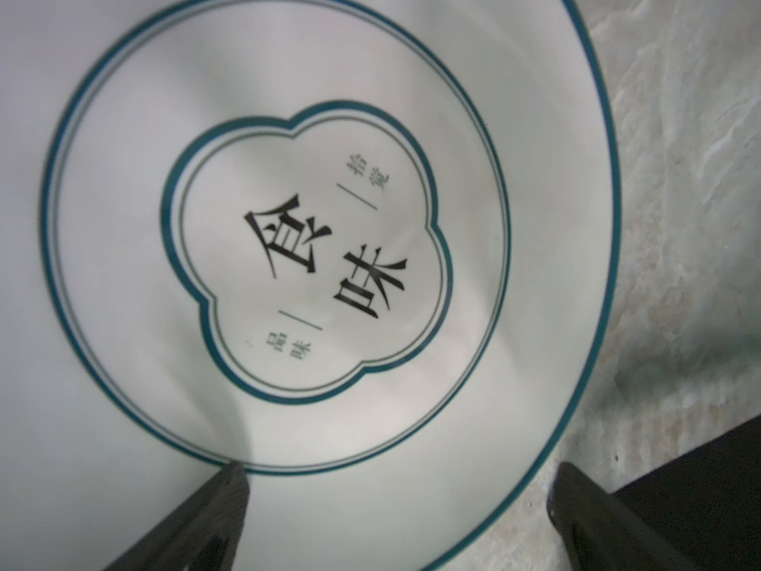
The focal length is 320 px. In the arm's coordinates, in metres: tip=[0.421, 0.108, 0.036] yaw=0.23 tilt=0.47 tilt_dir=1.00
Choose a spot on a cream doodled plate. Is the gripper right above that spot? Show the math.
Cream doodled plate: at (283, 229)
Spot straight below the gripper: (367, 422)
Error right in the picture ~ -0.027 m
Error up in the picture ~ 0.068 m
Picture right, in the arm's axes = (cos(yaw), sin(yaw)) = (cos(0.23), sin(0.23)) = (0.974, 0.228)
Picture up, in the arm's axes = (-sin(yaw), cos(yaw)) = (-0.228, 0.974)
Move = error right * picture right + error up * picture up = -0.027 * (0.974, 0.228) + 0.068 * (-0.228, 0.974) = (-0.042, 0.060) m
New position = tip + move = (0.421, 0.108) + (-0.042, 0.060) = (0.379, 0.168) m
Length of the move = sqrt((-0.042)**2 + 0.060**2) = 0.073 m
Lined up (within 0.02 m)? 0.073 >= 0.02, so no
